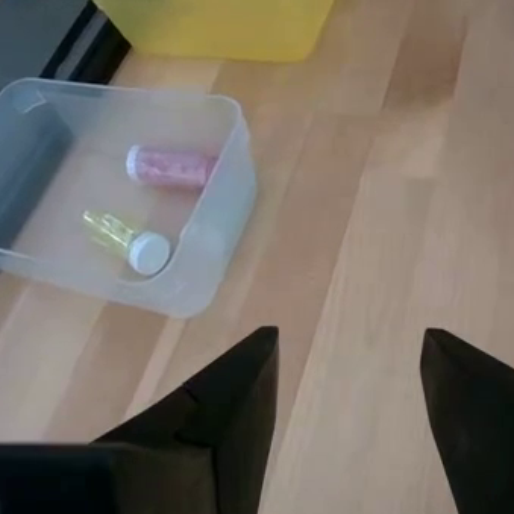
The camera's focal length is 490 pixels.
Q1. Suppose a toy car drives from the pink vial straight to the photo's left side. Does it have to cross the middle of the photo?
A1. no

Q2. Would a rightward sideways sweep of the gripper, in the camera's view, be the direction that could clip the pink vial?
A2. no

